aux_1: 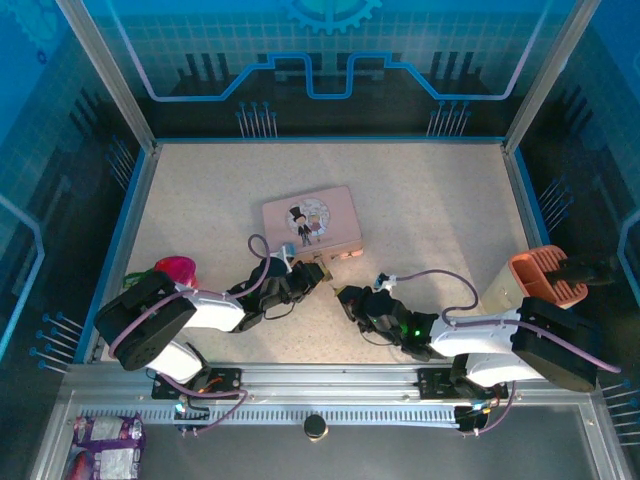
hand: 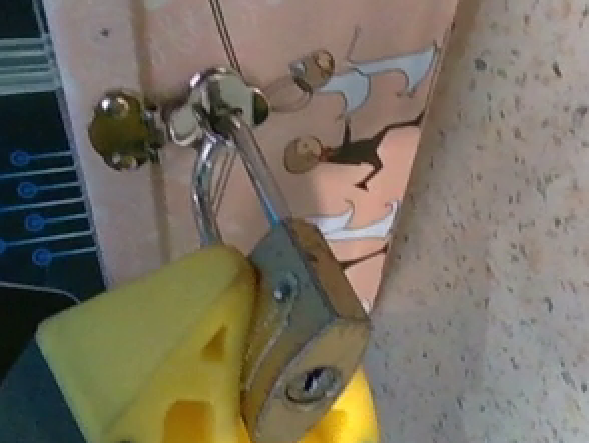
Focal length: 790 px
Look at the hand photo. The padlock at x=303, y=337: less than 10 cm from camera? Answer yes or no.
No.
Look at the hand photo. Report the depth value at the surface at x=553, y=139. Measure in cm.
17 cm.
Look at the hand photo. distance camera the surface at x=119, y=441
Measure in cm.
12 cm.
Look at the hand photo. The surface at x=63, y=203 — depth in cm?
81 cm.
